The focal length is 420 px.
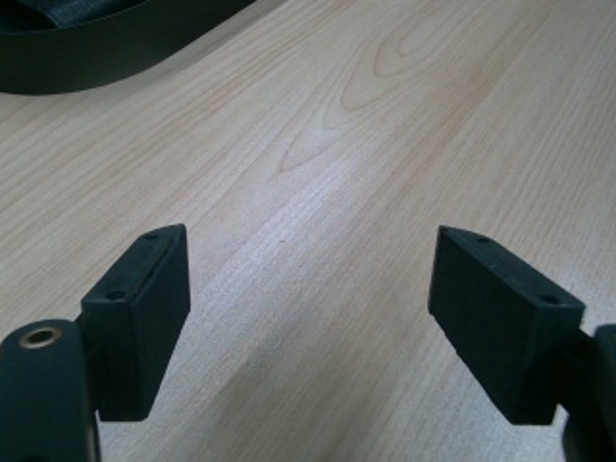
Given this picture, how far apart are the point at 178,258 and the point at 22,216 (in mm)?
102

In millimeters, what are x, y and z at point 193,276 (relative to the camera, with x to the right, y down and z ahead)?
(-39, 16, 140)

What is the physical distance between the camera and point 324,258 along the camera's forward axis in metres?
0.15

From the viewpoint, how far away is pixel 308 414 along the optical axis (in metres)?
0.12

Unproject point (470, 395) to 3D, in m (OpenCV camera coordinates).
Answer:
(0.046, 0.047, 0.124)

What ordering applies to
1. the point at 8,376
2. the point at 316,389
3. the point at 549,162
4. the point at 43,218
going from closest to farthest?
the point at 8,376 → the point at 316,389 → the point at 43,218 → the point at 549,162

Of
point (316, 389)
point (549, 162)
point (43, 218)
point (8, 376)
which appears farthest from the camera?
point (549, 162)

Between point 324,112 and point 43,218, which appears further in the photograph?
point 324,112

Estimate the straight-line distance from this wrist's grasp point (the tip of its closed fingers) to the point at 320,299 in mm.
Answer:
29

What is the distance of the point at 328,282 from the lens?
14.2 cm

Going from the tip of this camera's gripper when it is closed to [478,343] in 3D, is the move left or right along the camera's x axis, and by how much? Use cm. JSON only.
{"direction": "right", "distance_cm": 3.4}

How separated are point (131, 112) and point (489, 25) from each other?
0.628 feet

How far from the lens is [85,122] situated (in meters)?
0.18

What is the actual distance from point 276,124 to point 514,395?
142 millimetres

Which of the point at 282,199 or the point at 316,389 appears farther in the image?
the point at 282,199

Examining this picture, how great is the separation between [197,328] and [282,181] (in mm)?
66

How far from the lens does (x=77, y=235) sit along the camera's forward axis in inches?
5.80

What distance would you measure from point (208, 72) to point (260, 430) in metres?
0.17

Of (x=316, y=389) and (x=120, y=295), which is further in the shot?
(x=316, y=389)

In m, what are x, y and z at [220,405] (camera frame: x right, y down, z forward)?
(-0.025, 0.050, 0.118)

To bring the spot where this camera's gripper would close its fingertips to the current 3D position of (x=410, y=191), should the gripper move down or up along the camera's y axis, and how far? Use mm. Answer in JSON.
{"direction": "up", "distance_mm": 23}

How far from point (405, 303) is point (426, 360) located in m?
0.02

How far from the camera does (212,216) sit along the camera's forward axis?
0.508 feet

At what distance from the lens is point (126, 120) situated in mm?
183

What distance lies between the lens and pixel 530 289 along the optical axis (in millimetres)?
73

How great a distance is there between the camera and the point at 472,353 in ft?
0.29

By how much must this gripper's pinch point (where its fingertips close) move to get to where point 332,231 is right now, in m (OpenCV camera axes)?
(0.009, -0.007, 0.039)
